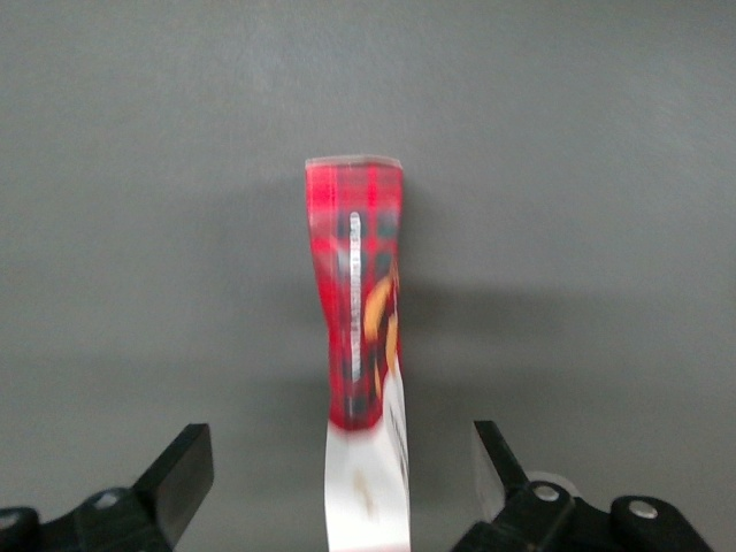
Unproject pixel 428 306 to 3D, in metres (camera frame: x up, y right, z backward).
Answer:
(-0.016, 0.038, -0.297)

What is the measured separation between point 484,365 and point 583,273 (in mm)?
90

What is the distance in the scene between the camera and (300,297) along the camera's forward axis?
0.966ft

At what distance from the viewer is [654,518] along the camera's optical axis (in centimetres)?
9.1

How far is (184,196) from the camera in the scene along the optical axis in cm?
28.0

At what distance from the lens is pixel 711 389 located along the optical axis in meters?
0.31

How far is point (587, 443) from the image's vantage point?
31.9 centimetres

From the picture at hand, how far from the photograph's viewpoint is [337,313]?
8.01 inches

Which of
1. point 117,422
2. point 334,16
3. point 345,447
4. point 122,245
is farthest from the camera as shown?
point 117,422

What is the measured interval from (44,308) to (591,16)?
39.1 cm

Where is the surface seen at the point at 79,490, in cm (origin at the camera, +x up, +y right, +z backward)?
(-15.0, -20.9, -31.8)

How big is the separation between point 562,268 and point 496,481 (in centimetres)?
21.1

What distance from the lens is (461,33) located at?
0.27 meters

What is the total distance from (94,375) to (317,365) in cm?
15.2

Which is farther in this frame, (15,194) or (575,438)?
(575,438)

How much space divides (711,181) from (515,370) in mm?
175

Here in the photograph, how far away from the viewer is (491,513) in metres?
0.12

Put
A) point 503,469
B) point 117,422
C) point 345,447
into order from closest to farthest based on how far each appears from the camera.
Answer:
point 503,469
point 345,447
point 117,422

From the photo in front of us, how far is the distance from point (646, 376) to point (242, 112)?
0.32 meters

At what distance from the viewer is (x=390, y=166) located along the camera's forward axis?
27.9 centimetres

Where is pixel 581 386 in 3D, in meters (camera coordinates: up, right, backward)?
(-0.073, 0.147, -0.311)

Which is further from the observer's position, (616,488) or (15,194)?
(616,488)

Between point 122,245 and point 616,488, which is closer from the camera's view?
point 122,245
